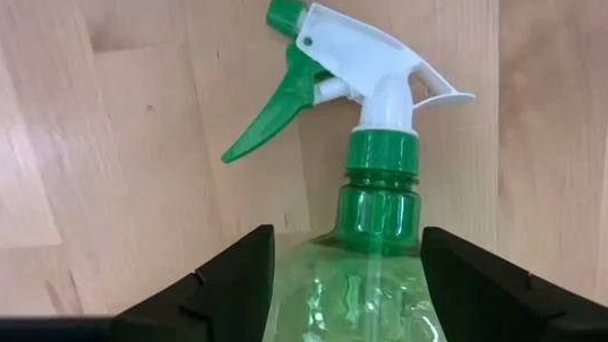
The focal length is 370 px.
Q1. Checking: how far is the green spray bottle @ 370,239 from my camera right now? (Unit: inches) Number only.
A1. 4.7

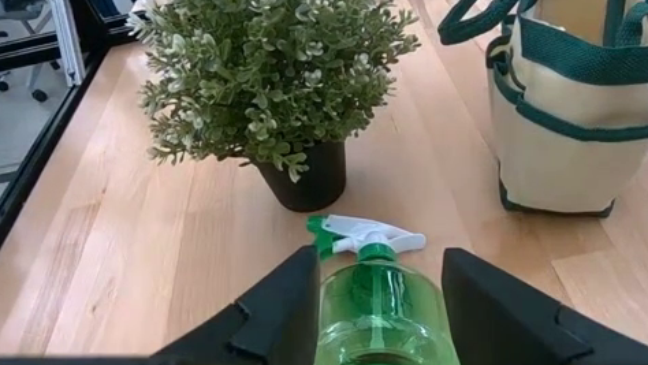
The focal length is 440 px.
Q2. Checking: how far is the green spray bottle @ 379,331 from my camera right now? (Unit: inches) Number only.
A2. 7.9

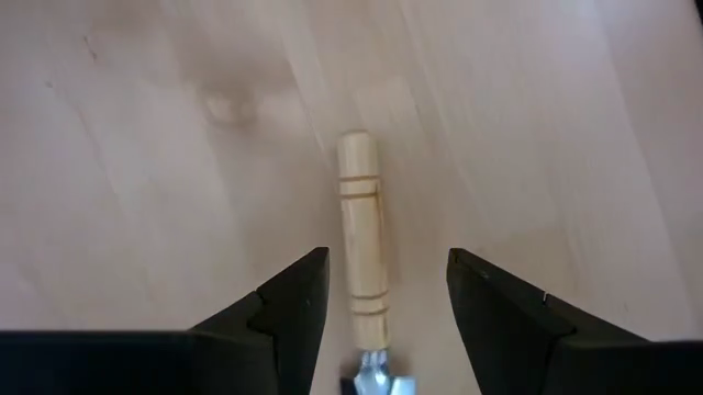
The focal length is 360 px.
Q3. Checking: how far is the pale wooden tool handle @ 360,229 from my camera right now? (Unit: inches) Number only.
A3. 6.2

